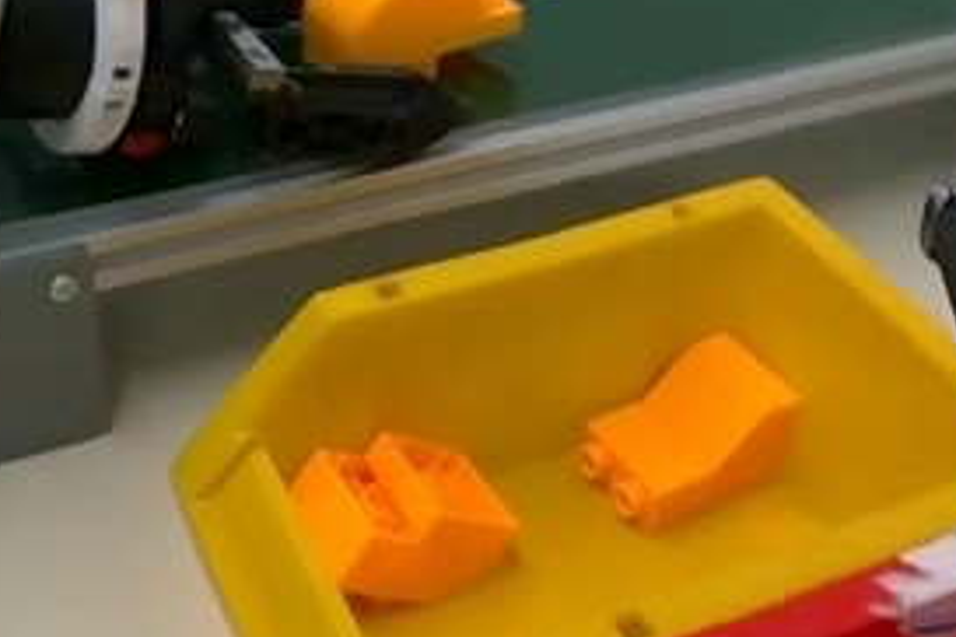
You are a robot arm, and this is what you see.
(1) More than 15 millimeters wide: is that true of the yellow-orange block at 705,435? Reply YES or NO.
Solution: YES
